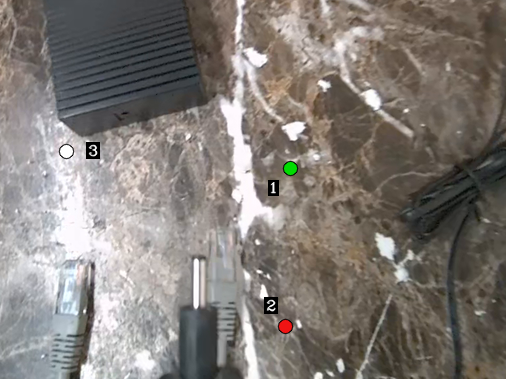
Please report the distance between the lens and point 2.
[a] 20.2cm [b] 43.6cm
[a] 20.2cm
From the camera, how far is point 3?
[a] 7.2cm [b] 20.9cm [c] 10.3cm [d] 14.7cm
[b] 20.9cm
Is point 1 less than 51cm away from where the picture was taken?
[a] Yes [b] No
[a] Yes
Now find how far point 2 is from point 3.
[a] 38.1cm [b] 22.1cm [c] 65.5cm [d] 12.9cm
[d] 12.9cm
